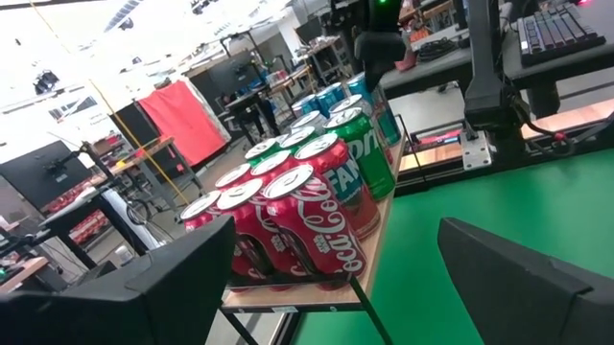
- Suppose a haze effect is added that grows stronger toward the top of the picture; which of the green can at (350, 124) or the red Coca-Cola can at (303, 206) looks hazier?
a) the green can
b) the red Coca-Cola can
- a)
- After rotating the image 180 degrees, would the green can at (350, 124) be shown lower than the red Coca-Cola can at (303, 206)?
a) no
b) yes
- b)
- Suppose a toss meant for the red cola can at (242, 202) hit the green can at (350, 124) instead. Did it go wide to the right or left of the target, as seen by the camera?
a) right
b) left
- a)
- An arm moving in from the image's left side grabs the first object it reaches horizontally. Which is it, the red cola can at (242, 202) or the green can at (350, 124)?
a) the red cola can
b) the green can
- a)
